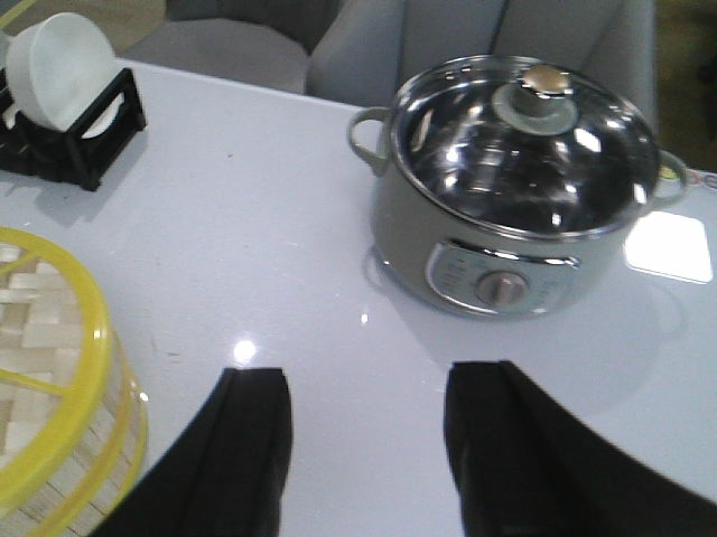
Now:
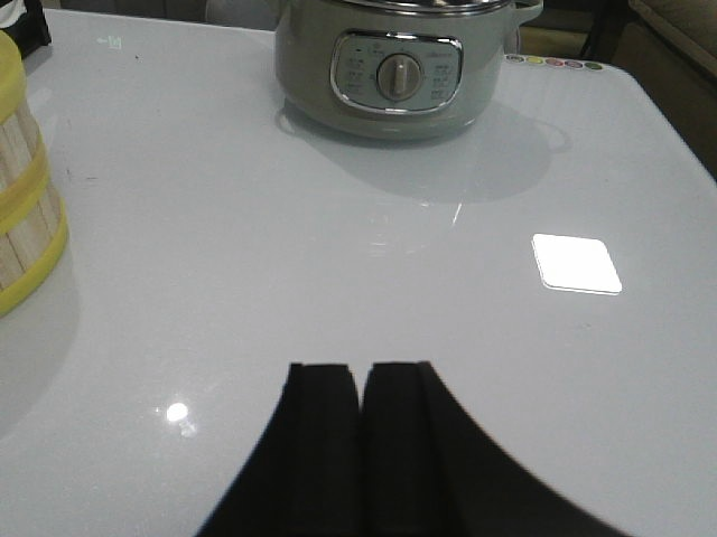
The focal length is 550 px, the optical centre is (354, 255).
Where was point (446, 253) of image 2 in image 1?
hidden
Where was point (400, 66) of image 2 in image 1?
[505, 281]
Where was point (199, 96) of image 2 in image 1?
[288, 221]
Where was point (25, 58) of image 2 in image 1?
[119, 150]
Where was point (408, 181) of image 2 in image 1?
hidden
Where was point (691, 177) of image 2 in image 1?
out of view
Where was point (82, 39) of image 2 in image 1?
[176, 120]
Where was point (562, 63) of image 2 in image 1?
[700, 178]
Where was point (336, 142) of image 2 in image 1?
[423, 307]
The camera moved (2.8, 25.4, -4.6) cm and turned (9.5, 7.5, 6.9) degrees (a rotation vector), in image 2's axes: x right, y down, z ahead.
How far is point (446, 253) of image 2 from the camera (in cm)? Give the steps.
Same point in image 1: hidden, so can't triangulate
Depth by eye ≈ 45.0 cm
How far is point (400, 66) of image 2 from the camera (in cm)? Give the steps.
Same point in image 1: (505, 281)
Lens distortion: small
With the camera's turn undone = (505, 281) rotated by (-9.5, -7.5, -6.9) degrees = (439, 358)
Disparity in y = 358 − 66 = 292 px
Pixels from centre = 358 − 255 = 103 px
Depth = (focal length × move down − pixels from centre × move ahead) ÷ disparity = (550 × 25.4 − 103 × (-4.6)) ÷ 292 = (13970 − (-473.8)) ÷ 292 = 14443.8 ÷ 292 = 49.5 cm
